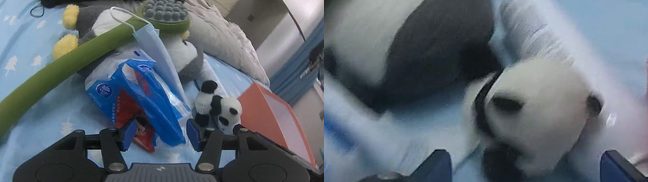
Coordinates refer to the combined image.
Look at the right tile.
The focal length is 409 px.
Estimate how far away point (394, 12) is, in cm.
30.3
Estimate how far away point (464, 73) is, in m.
0.287
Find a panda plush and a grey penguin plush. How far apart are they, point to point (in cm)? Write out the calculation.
Panda plush: pixel (536, 112), depth: about 20.9 cm
Grey penguin plush: pixel (409, 29), depth: about 30.2 cm
Offset across the image: about 10.7 cm
Depth offset = 30.2 - 20.9 = 9.3 cm
Total distance = sqrt(offset across the image^2 + depth offset^2) = sqrt(10.7^2 + 9.3^2) = 14.2 cm
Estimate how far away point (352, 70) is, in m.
0.305
